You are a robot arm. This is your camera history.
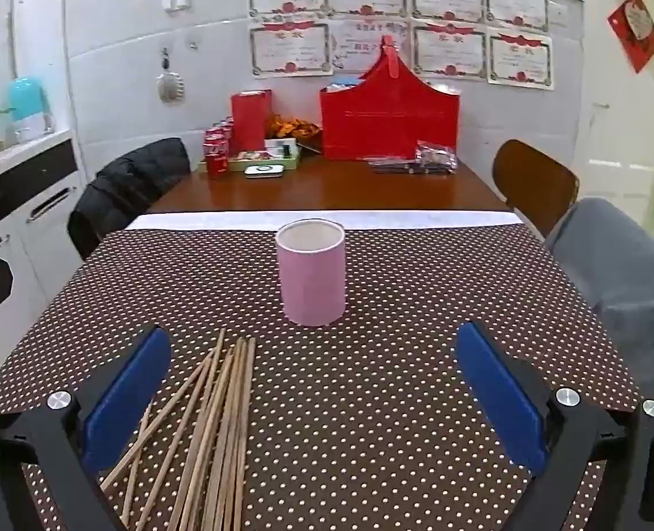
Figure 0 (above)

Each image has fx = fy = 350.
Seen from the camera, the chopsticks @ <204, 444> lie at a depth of 288 mm.
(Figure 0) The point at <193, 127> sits 1167 mm from the camera.
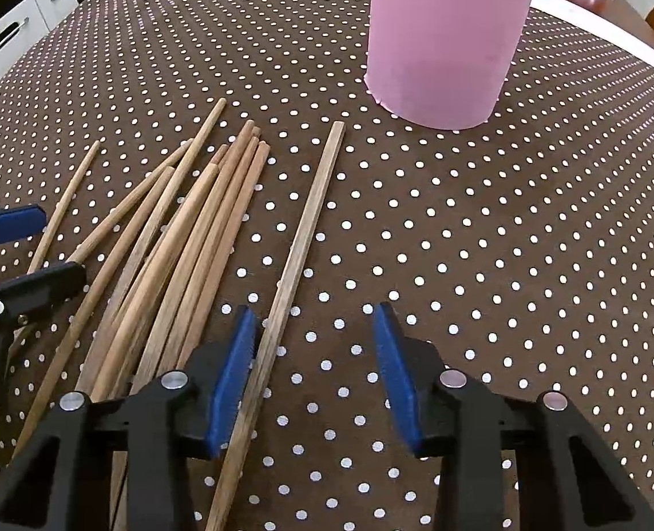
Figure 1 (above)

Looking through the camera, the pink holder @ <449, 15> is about 113 mm away.
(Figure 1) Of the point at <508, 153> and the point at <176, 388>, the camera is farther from the point at <508, 153>.
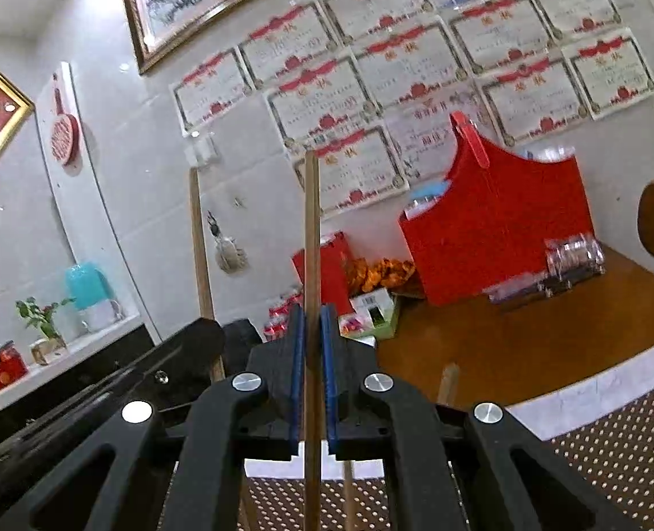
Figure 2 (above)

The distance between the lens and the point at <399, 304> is 824 mm.
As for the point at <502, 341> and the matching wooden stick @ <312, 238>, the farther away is the point at <502, 341>.
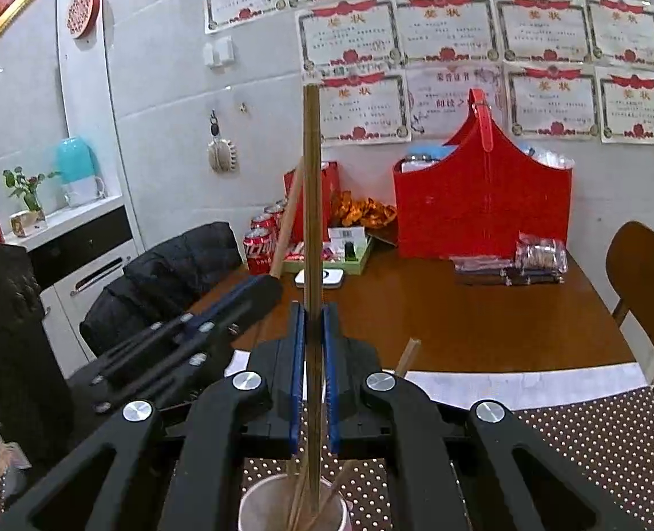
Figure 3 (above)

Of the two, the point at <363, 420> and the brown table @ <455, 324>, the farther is the brown table @ <455, 324>.
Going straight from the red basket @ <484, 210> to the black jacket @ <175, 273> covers 708 mm.
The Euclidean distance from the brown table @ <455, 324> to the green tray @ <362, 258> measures 287 mm.
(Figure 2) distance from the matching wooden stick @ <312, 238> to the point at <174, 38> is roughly 1158 mm
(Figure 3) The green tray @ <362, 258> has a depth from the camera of 784 mm.
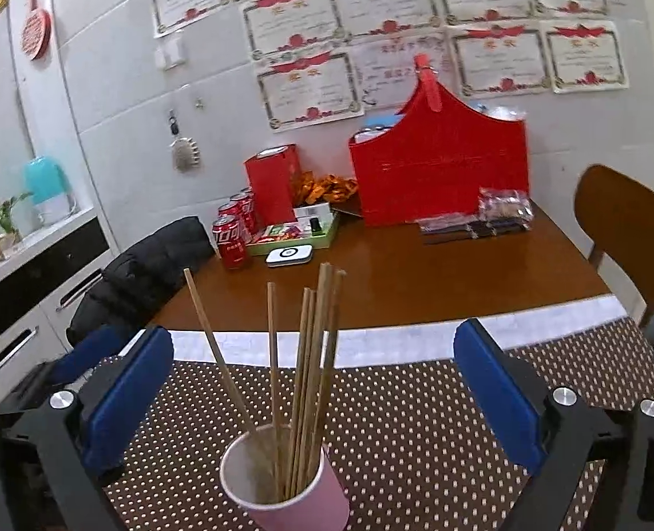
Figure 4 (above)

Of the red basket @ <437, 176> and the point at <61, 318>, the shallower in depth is the red basket @ <437, 176>.
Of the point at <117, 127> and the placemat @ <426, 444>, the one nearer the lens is the placemat @ <426, 444>.
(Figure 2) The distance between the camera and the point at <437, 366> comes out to 529 mm.
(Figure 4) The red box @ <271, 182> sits 890 mm from the camera.
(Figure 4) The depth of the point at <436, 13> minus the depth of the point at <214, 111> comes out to -254 mm.
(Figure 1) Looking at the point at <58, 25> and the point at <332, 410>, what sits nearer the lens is the point at <332, 410>.
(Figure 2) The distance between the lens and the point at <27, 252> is 1120 mm.
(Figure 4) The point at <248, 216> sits 868 mm from the camera.
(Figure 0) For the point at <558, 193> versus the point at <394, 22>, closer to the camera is the point at <558, 193>.
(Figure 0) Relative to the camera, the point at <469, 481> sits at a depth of 255 mm.
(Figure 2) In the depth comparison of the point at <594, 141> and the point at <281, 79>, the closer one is the point at <594, 141>.
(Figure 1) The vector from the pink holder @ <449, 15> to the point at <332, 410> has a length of 161 mm.
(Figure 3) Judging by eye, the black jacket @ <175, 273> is 774 mm from the camera.
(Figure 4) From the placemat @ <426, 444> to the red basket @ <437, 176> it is 580 mm.
